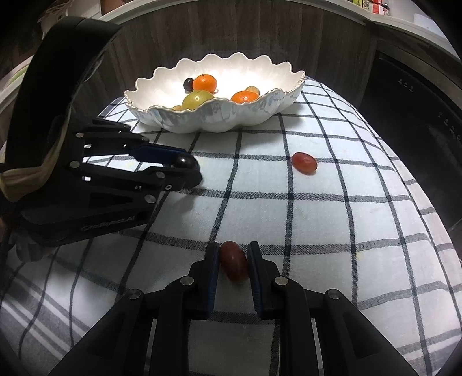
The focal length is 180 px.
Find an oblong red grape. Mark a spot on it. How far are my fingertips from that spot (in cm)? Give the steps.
Where the fingertips would meet: pixel (234, 248), depth ≈ 12.9 cm
Oblong red grape: pixel (234, 265), depth ≈ 10.3 cm
Forward = object depth - fingertip depth = 10.3 - 12.9 = -2.6 cm
Right of the fingertips ≈ 0.0 cm
Down from the fingertips ≈ 0.3 cm
Total distance = √(forward² + right² + down²) = √((-2.6)² + 0.0² + 0.3²) = 2.6 cm
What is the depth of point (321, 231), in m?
0.14
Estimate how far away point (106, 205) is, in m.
0.08
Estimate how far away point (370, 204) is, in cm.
15.0
